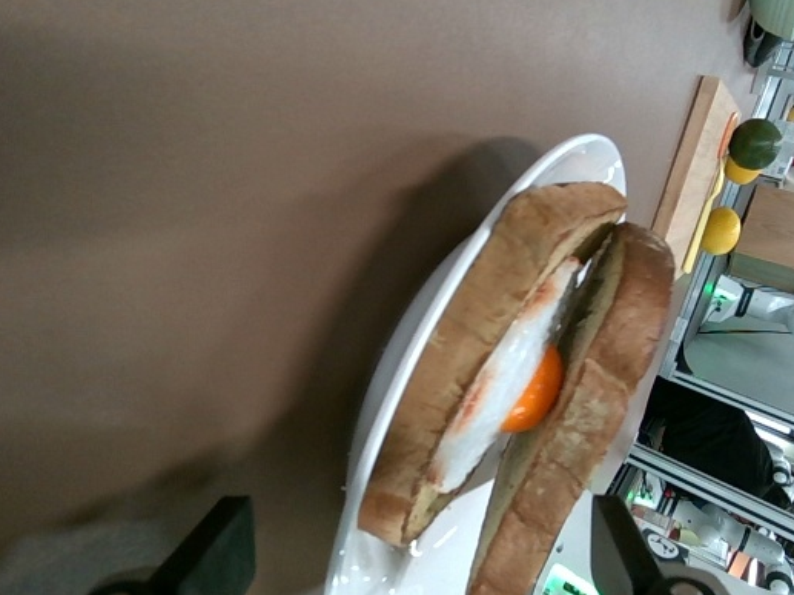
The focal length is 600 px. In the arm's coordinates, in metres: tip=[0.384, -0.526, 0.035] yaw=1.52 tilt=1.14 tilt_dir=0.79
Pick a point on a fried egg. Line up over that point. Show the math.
Fried egg: pixel (532, 391)
Going straight down, the gripper lands at: (389, 490)
Gap right in the image ≈ 0.046 m
Gap up in the image ≈ 0.008 m
Image right, in the arm's axes = (cos(yaw), sin(yaw)) = (cos(1.52), sin(1.52)) = (0.051, 0.999)
Image up, in the arm's axes = (-sin(yaw), cos(yaw)) = (-0.999, 0.051)
Move = gap right · image right + gap up · image up = 0.046 · (0.051, 0.999) + 0.008 · (-0.999, 0.051) = (-0.006, 0.046) m
Target = tip + move = (0.384, -0.526) + (-0.006, 0.046) = (0.378, -0.480) m
Distance to move = √((-0.006)² + 0.046²) = 0.046 m
Lined up already (within 0.02 m)? 0.046 ≥ 0.02, so no
